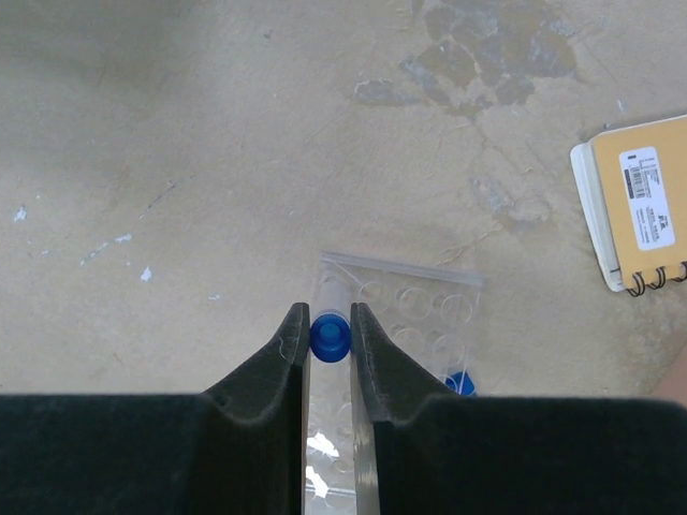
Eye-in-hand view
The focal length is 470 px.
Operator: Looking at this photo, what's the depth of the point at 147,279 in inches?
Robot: 9.4 inches
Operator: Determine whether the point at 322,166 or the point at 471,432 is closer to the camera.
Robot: the point at 471,432
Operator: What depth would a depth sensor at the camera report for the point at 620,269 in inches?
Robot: 9.2 inches
